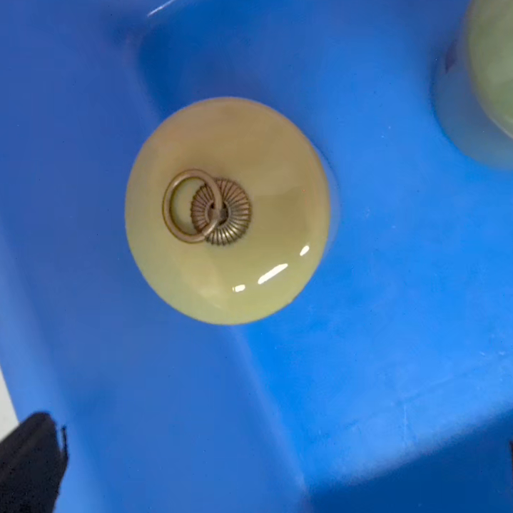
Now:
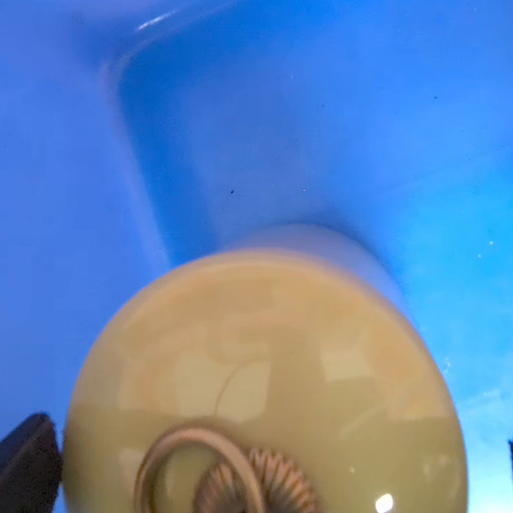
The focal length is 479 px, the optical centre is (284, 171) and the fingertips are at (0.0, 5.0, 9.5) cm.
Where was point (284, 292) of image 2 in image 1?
[233, 110]
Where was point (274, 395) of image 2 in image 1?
[229, 156]
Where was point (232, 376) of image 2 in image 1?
[208, 148]
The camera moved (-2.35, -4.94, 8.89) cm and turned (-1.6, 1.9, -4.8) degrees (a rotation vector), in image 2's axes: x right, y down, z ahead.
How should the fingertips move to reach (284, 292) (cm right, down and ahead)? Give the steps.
Same point in image 1: (233, 110)
Lens distortion: small
With the camera's turn undone = (233, 110) rotated by (1.6, -1.9, 4.8) degrees = (223, 91)
Parallax in y = 91 - 292 = -201 px
Pixels from centre = 91 - 171 = -80 px
Depth = (focal length * move down - pixels from centre * move ahead) / parallax = (479 * (-4.94) - (-80) * 8.89) / (-201) = (-2366.26 - (-711.2)) / (-201) = -1655.06 / (-201) = 8.2 cm
Right of the camera = (x - centre x) * depth / focal length = (284 - 284) * 8.2 / 479 = 0.0 cm
Down from the camera = (y - centre y) * depth / focal length = (292 - 171) * 8.2 / 479 = 2.1 cm
From the fingertips = (right, down, depth) - fingertips = (0.0, 2.1, 8.2) - (0.0, 5.0, 9.5) = (0.0, -2.9, -1.3) cm
Would closing now pinch that exact spot? no
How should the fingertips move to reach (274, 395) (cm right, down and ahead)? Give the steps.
Same point in image 1: (229, 156)
Lens distortion: small
With the camera's turn undone = (229, 156) rotated by (1.6, -1.9, 4.8) degrees = (215, 137)
Parallax in y = 137 - 395 = -258 px
Pixels from centre = 137 - 171 = -34 px
Depth = (focal length * move down - pixels from centre * move ahead) / parallax = (479 * (-4.94) - (-34) * 8.89) / (-258) = (-2366.26 - (-302.26)) / (-258) = -2064 / (-258) = 8.0 cm
Right of the camera ~ -0.2 cm
Down from the camera ~ 3.5 cm
From the fingertips = (right, down, depth) - fingertips = (-0.2, 3.5, 8.0) - (0.0, 5.0, 9.5) = (-0.2, -1.5, -1.5) cm
Would closing now pinch that exact spot? no
